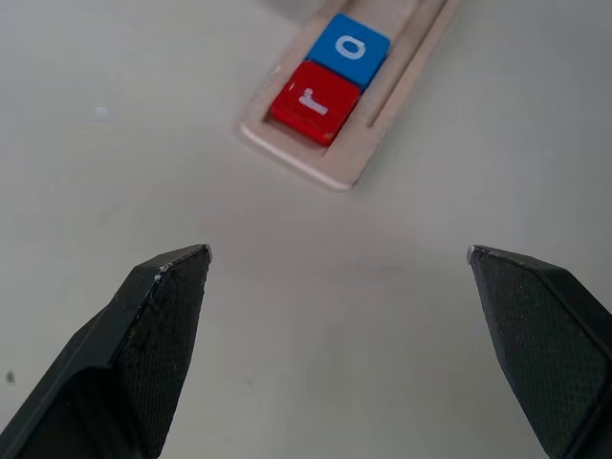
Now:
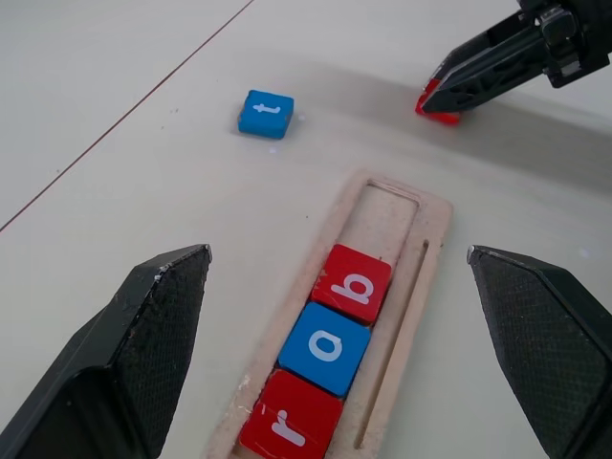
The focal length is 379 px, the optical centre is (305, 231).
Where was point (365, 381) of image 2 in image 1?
[381, 85]
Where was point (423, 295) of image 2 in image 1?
[442, 30]
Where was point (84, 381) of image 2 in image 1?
on the gripper
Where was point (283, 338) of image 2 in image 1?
[312, 44]
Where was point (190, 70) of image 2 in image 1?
out of view
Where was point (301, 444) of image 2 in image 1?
[323, 115]
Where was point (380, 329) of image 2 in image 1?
[399, 50]
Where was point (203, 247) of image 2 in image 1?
on the gripper
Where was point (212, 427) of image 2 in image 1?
[246, 105]
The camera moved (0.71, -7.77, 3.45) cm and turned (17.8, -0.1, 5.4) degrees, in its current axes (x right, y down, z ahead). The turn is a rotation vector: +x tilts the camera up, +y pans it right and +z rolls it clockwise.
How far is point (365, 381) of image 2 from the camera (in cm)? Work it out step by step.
Match in image 1: (381, 85)
Lens distortion: small
With the camera's turn undone = (381, 85) rotated by (-17.8, 0.1, -5.4) degrees = (369, 203)
Disparity in y = 203 - 381 = -178 px
Pixels from centre = 203 - 231 = -28 px
Depth = (focal length * move down - pixels from centre * move ahead) / disparity = (379 * (-7.77) - (-28) * 3.45) / (-178) = (-2944.83 - (-96.6)) / (-178) = -2848.23 / (-178) = 16.0 cm
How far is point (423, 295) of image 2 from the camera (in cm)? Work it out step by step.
Match in image 1: (442, 30)
Lens distortion: small
With the camera's turn undone = (442, 30) rotated by (-17.8, 0.1, -5.4) degrees = (416, 153)
Disparity in y = 153 - 295 = -142 px
Pixels from centre = 153 - 231 = -78 px
Depth = (focal length * move down - pixels from centre * move ahead) / disparity = (379 * (-7.77) - (-78) * 3.45) / (-142) = (-2944.83 - (-269.1)) / (-142) = -2675.73 / (-142) = 18.8 cm
